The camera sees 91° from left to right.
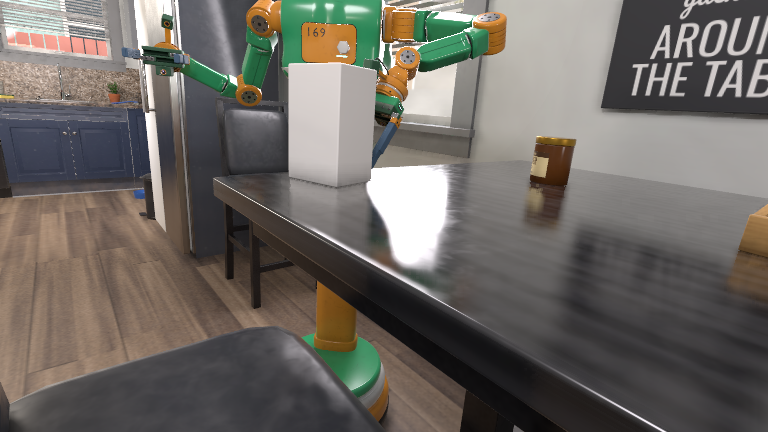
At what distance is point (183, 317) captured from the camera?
6.065ft

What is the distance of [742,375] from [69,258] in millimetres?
3102

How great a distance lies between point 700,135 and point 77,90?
5.30m

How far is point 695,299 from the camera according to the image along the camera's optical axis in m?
0.31

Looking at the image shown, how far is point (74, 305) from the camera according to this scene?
1.89 meters

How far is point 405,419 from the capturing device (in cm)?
132.8

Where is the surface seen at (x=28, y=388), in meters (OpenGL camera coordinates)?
(-1.262, -0.612, -1.351)

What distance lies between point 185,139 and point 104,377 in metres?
2.07

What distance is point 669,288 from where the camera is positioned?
332 mm

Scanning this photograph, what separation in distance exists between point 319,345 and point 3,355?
50.76 inches

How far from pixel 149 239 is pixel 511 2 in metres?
2.79

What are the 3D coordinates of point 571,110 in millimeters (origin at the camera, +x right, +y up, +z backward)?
(590, 332, -1198)

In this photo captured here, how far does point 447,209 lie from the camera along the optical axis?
554mm

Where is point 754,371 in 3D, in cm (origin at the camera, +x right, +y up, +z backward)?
(21.7, -9.1, -22.3)

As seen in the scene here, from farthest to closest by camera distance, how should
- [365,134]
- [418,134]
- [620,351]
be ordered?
[418,134], [365,134], [620,351]

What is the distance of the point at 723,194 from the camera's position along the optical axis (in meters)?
0.86

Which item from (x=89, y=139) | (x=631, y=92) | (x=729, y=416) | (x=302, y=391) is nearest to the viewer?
(x=729, y=416)

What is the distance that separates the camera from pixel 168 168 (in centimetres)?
248.6

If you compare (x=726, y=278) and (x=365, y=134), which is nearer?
(x=726, y=278)

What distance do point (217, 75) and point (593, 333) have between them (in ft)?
3.58

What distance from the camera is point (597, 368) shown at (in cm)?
21.6

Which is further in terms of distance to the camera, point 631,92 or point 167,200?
point 167,200

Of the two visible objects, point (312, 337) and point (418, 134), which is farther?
point (418, 134)
